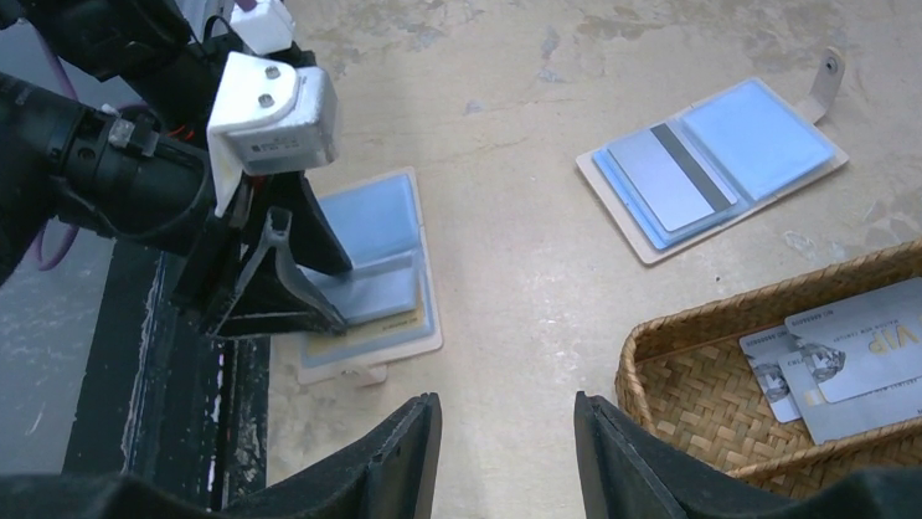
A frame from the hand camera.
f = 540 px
- Suppose the arm on whichever side of the frame is closer handles the greyish printed card at (875, 339). Is that the right-side arm?
- yes
- Should a hand pushing the greyish printed card at (875, 339) toward the gripper rest on its right side, camera's view?
- yes
